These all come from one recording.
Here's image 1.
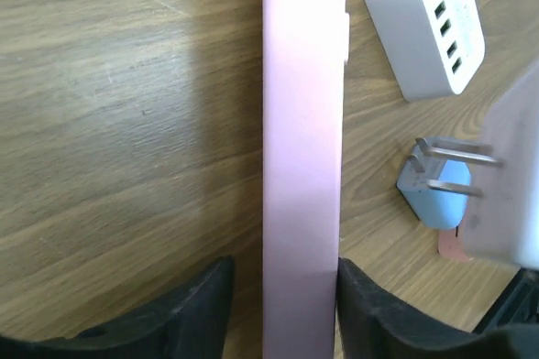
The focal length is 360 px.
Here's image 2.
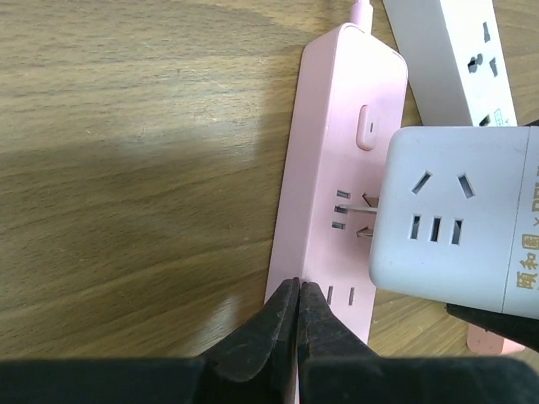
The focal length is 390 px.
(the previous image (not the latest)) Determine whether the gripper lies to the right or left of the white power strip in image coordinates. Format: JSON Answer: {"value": "left"}
